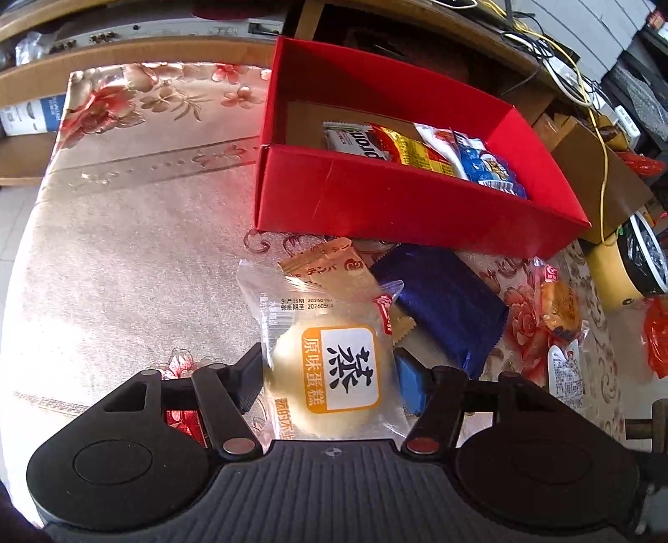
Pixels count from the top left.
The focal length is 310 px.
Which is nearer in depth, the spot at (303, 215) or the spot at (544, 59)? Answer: The spot at (303, 215).
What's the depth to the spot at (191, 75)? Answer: Approximately 9.6 inches.
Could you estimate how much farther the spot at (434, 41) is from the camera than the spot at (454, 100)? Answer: Approximately 2.4 inches.
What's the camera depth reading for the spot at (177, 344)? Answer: Approximately 5.9 inches.
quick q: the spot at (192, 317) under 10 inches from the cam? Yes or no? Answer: Yes.
